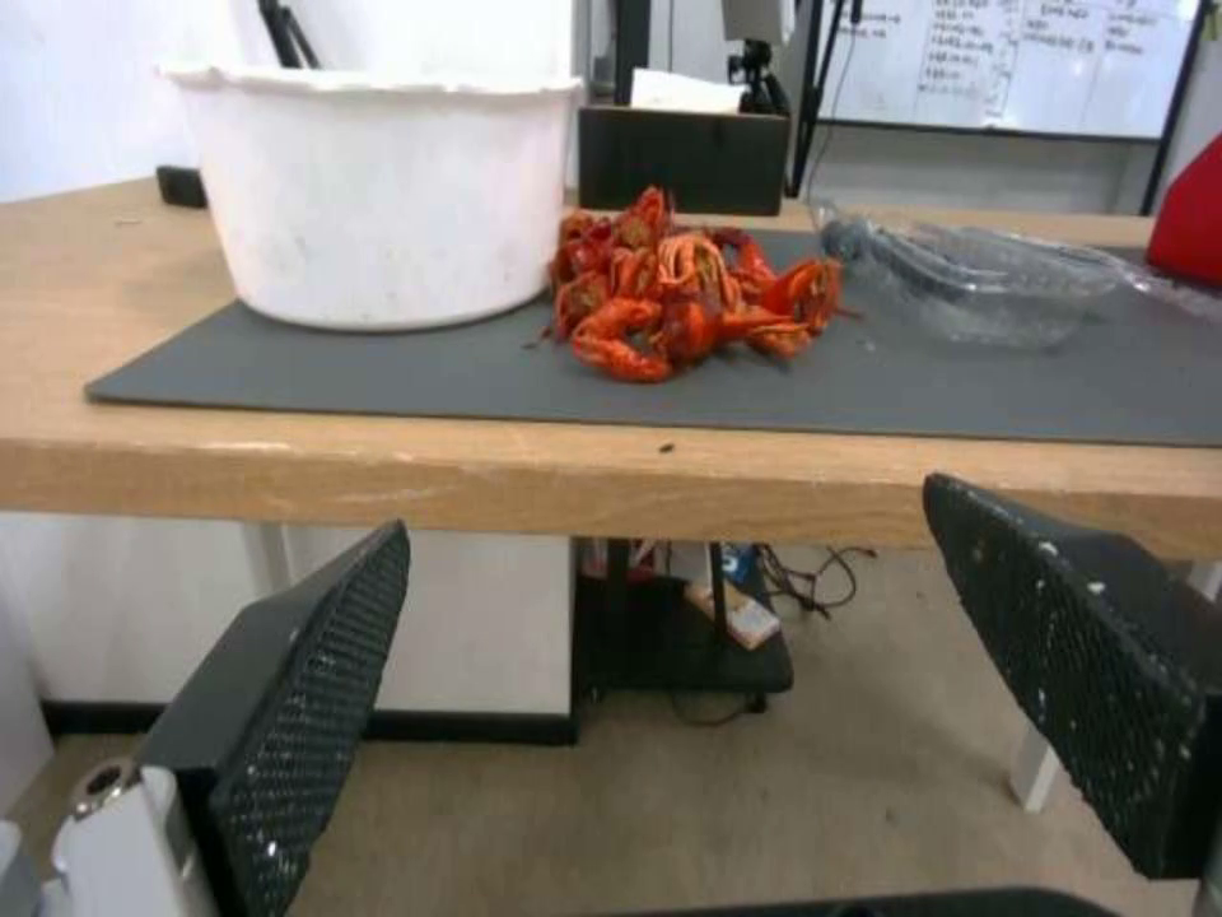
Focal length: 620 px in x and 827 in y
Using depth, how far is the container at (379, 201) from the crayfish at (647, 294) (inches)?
About 5.0 in.
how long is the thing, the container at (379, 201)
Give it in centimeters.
About 18.1 cm.
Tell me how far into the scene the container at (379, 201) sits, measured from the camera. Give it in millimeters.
About 285 mm.
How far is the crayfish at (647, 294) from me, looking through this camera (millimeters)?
About 286 mm.
